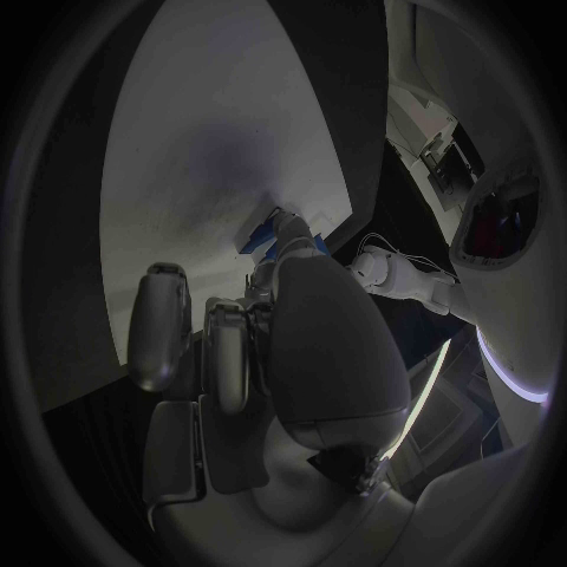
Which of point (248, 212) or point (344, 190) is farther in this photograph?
point (344, 190)

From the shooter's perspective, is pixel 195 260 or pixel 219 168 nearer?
pixel 219 168

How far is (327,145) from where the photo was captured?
0.127 m

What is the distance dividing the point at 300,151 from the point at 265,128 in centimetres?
4.4

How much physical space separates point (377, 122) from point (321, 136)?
92mm

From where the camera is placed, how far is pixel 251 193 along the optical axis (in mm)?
123

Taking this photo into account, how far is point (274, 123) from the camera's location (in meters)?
0.083

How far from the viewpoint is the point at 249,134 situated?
80 mm

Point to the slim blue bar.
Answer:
(260, 238)

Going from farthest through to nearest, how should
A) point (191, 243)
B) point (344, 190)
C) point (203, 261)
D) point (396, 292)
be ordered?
point (396, 292) → point (344, 190) → point (203, 261) → point (191, 243)

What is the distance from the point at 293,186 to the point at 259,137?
0.224 feet

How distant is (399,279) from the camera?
1.314 feet

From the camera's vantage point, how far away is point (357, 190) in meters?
0.266

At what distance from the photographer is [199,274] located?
16.6 centimetres

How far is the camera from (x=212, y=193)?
0.325ft

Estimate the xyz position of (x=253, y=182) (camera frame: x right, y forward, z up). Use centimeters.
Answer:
(-2.1, 11.6, 6.4)

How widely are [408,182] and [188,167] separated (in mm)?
1664

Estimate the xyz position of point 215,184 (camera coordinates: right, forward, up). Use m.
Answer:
(-0.044, 0.096, 0.054)
